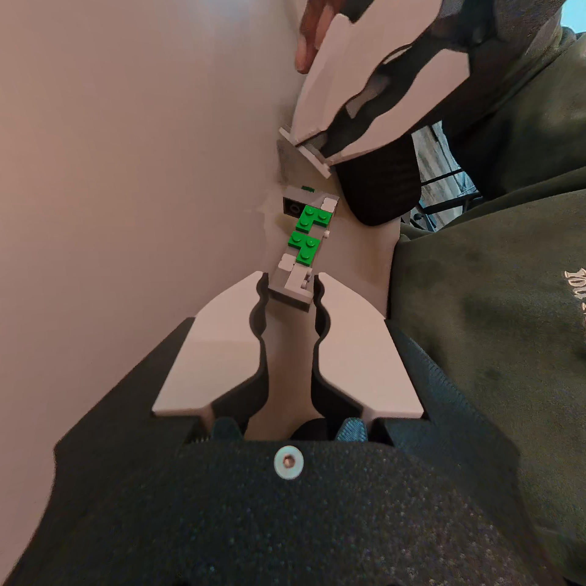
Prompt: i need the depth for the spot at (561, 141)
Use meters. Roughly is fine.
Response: 0.28

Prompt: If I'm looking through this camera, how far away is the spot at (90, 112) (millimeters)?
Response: 108

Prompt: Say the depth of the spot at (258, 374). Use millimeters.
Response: 71

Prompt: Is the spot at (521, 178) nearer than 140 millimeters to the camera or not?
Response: No

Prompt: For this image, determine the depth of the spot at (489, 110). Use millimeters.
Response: 319

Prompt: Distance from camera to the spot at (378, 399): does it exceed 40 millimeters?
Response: Yes

